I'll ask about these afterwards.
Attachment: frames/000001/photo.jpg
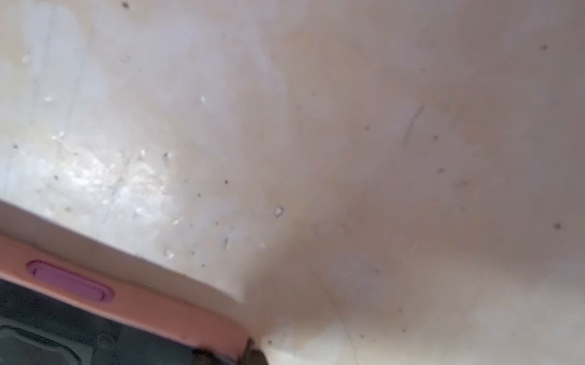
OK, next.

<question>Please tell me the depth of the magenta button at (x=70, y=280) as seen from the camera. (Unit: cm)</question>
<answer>Approx. 8.5 cm</answer>
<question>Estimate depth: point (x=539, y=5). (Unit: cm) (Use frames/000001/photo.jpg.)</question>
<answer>Approx. 7.1 cm</answer>
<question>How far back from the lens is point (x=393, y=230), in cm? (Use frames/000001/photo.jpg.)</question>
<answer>Approx. 8.9 cm</answer>
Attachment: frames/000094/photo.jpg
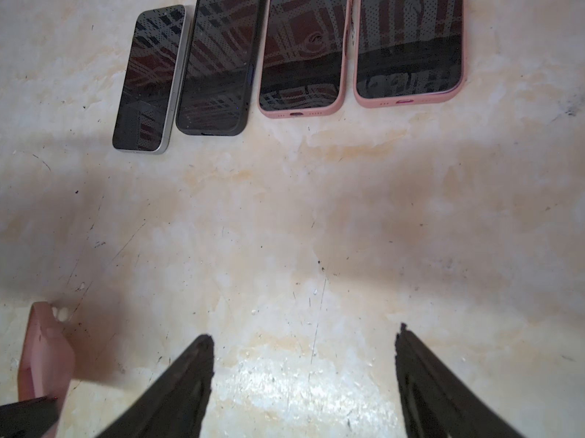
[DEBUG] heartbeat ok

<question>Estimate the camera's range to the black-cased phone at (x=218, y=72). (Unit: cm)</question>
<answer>Approx. 23.0 cm</answer>
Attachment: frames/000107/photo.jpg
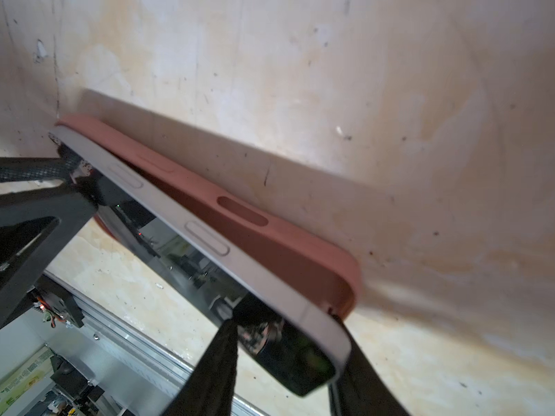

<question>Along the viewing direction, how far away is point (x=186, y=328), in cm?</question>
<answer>Approx. 19.5 cm</answer>
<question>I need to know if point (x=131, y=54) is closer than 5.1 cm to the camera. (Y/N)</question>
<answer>N</answer>
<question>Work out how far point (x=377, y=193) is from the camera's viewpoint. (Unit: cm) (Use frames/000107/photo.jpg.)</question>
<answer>Approx. 7.2 cm</answer>
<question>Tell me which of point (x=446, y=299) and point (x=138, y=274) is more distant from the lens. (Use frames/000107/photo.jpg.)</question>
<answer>Point (x=138, y=274)</answer>
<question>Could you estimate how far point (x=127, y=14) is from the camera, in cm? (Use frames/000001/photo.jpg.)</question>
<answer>Approx. 6.5 cm</answer>
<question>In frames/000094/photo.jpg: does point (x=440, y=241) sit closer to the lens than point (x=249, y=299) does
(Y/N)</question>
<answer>Y</answer>
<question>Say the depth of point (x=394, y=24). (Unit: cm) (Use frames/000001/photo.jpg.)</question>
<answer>Approx. 7.0 cm</answer>
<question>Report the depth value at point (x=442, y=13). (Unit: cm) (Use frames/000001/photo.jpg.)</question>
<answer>Approx. 7.0 cm</answer>
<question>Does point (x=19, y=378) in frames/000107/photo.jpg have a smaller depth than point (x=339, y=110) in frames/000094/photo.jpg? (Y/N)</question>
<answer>N</answer>
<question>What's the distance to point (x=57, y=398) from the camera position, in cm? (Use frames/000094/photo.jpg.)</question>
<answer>Approx. 18.3 cm</answer>
